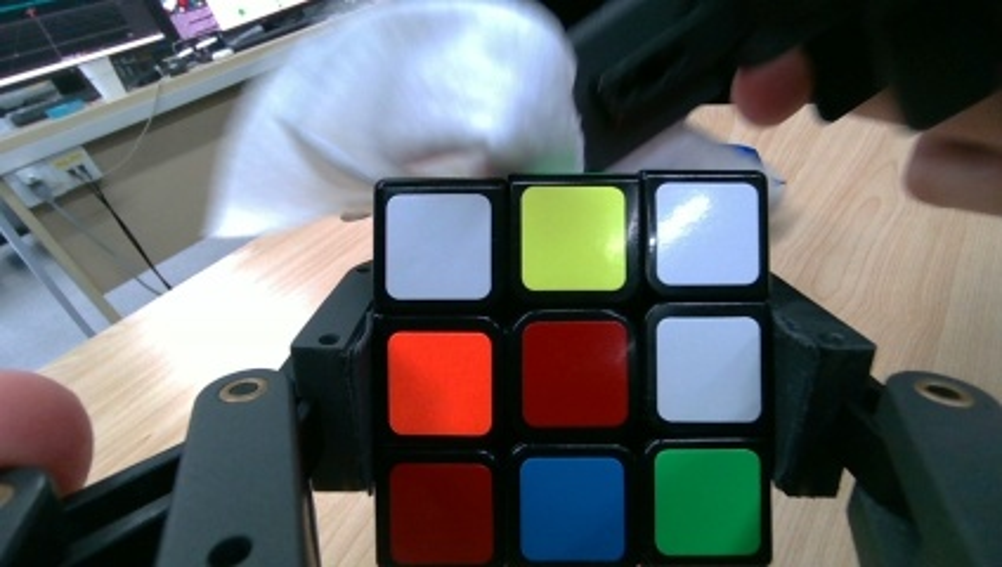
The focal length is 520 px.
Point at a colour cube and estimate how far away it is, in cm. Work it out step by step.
Position in the image: (573, 365)
Edge pixels: (374, 368), (769, 368)
Size in pixels = 769 - 374 = 395 px
Actual size: about 6.2 cm
Depth = focal length * actual size / size in pixels = 520 * 6.2 / 395 = 8.2 cm
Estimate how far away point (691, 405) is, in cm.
7.9
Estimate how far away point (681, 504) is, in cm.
7.8
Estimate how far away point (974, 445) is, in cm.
5.7
